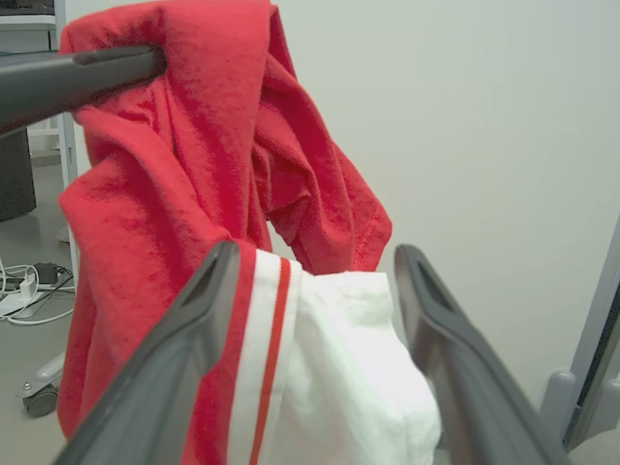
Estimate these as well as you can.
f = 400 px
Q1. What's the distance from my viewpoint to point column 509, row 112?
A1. Approximately 56.9 cm

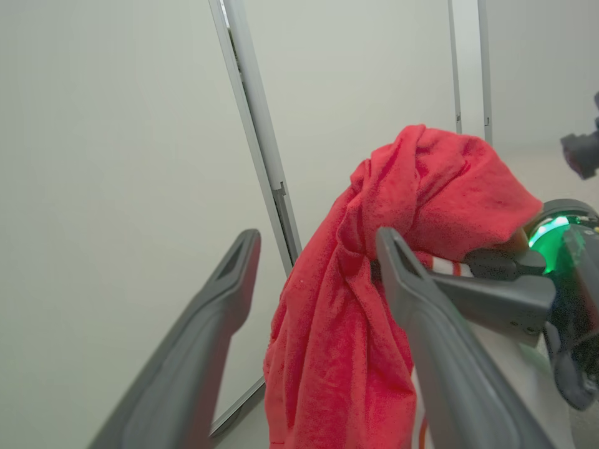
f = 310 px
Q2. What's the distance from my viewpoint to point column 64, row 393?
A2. Approximately 50.9 cm

